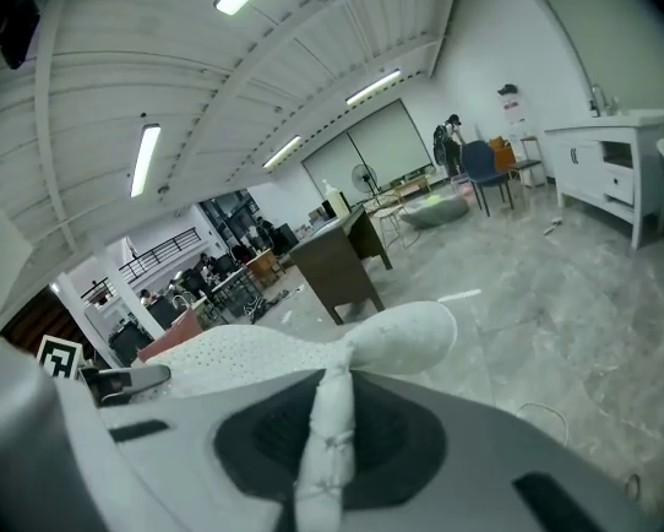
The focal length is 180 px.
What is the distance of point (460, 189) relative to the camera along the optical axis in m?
2.771

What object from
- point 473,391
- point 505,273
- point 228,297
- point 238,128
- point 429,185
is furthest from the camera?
point 429,185

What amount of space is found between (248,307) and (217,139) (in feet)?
9.411

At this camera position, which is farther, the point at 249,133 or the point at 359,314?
the point at 249,133

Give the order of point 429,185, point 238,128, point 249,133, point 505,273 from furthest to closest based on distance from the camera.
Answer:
point 429,185 > point 249,133 > point 238,128 > point 505,273

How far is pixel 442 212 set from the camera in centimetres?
206.9

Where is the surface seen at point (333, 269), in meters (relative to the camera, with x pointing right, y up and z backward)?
(0.012, -0.021, -1.271)

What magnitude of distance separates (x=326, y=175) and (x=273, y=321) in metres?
4.540

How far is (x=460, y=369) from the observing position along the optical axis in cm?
67.9

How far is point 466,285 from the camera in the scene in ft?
3.659

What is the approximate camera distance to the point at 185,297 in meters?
3.029

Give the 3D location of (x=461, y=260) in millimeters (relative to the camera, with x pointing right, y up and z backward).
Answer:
(1089, 62, -1373)

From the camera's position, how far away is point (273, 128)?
3.300 metres

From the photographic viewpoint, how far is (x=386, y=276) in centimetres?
183.5

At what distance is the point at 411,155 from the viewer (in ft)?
14.697

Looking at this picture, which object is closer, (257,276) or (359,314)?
(359,314)

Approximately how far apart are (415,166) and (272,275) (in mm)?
4885

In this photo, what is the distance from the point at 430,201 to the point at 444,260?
1207 mm

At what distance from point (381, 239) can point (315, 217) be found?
3337mm

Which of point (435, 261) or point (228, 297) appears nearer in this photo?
point (435, 261)

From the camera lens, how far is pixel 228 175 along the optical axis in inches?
161.74

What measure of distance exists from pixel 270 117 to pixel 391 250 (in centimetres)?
321.3

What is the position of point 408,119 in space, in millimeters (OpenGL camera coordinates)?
(1983, 3933, -4063)
